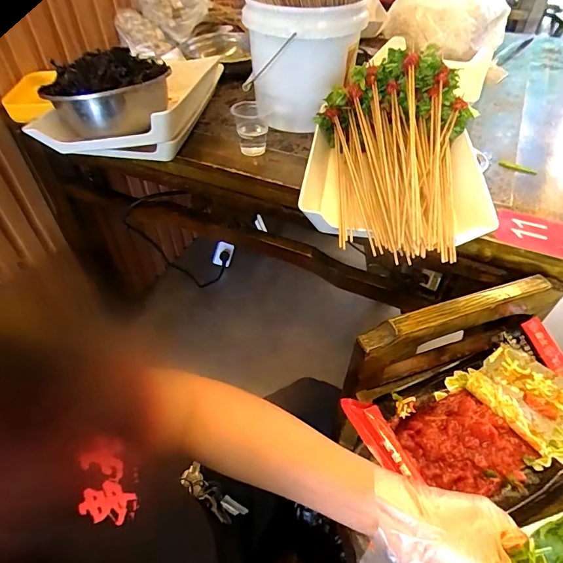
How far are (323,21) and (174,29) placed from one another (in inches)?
55.69

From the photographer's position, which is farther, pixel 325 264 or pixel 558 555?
pixel 325 264

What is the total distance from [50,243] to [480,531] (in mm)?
1233

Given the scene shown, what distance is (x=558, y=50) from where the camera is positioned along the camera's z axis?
109.3 cm

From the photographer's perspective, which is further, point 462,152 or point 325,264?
point 325,264

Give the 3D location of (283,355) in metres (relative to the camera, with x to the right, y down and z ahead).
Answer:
(0.008, 0.270, 1.434)

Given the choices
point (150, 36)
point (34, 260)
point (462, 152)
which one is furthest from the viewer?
point (150, 36)

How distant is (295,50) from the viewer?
26.89 inches

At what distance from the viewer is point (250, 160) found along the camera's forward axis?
0.763 metres

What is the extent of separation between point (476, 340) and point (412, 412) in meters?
0.173

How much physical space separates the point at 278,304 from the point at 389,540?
1.269 meters

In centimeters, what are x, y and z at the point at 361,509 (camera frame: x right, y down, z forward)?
(6.3, 18.0, 30.9)

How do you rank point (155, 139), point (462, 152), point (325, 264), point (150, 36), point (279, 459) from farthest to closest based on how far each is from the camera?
point (150, 36)
point (325, 264)
point (155, 139)
point (462, 152)
point (279, 459)

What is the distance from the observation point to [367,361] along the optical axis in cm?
45.1

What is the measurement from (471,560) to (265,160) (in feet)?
2.150

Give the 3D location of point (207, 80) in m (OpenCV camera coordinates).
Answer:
(-0.154, -0.420, 0.818)

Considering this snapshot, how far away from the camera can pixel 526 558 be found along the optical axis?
0.938 ft

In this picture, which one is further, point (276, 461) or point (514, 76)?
point (514, 76)

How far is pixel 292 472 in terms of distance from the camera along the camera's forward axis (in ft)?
1.081

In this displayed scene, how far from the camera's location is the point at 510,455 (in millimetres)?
422

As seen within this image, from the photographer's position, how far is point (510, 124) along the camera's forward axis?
77.8 centimetres

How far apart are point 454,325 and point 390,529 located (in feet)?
0.795

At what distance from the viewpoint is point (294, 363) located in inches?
55.76
